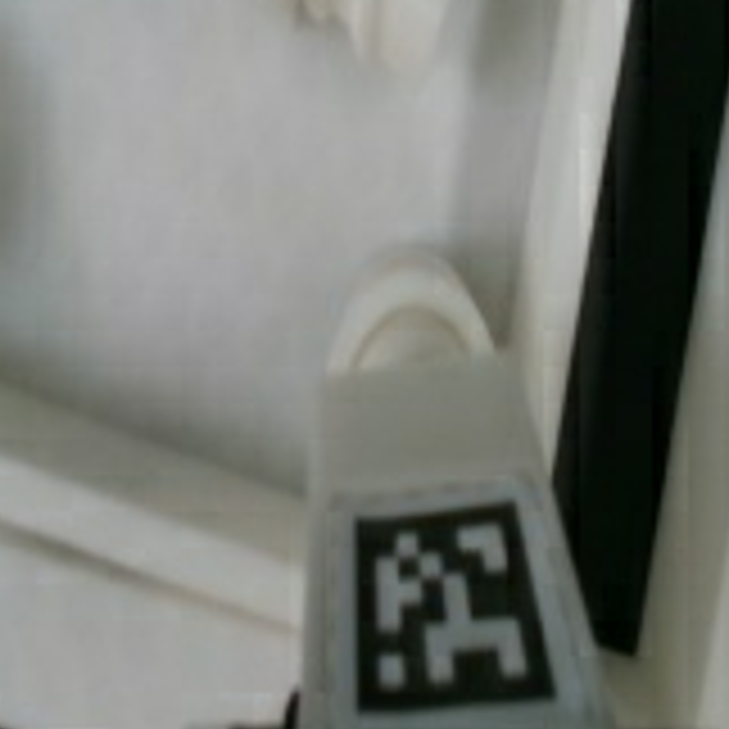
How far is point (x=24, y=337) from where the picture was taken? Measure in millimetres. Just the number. 148
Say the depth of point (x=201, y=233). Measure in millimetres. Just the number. 147
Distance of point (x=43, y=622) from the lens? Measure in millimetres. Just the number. 130
